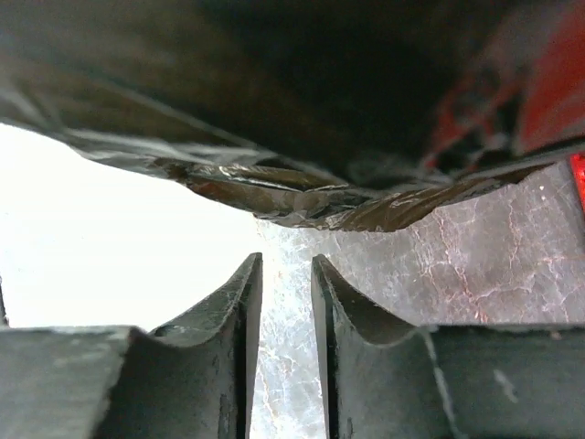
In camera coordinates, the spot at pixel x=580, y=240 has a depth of 254 mm.
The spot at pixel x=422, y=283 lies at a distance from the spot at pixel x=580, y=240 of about 117 mm.
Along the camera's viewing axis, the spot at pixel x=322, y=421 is 263 mm out.
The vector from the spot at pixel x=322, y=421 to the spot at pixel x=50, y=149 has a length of 289 mm.
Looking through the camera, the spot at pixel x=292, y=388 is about 264 mm away.
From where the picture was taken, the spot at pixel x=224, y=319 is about 82 mm away.
